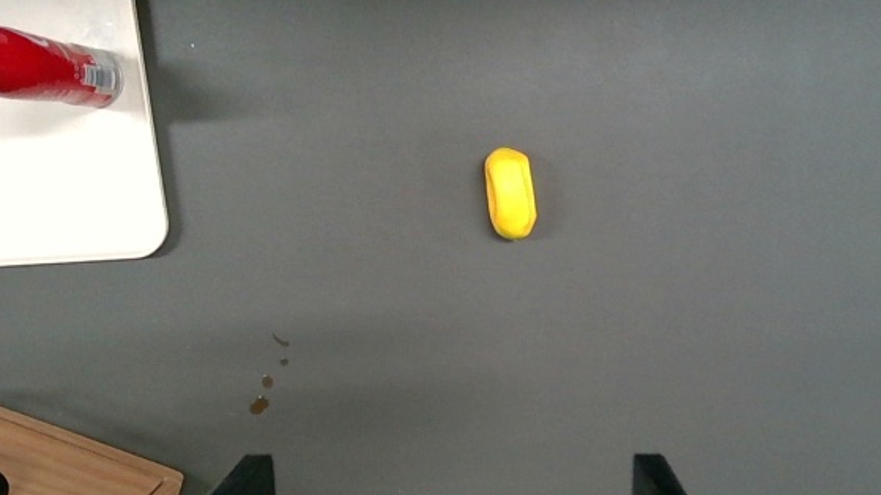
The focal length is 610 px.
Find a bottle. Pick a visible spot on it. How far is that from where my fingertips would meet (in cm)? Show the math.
Where the fingertips would meet: pixel (447, 466), depth ≈ 15.5 cm
Bottle: pixel (16, 63), depth ≈ 43.7 cm
Forward = object depth - fingertip depth = 43.7 - 15.5 = 28.2 cm
Right of the fingertips ≈ -33.1 cm
Down from the fingertips ≈ -19.4 cm
Straight-line distance = √(forward² + right² + down²) = √(28.2² + (-33.1)² + (-19.4)²) = 47.6 cm
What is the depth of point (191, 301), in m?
0.595
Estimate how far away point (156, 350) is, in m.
0.603
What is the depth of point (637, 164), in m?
0.577
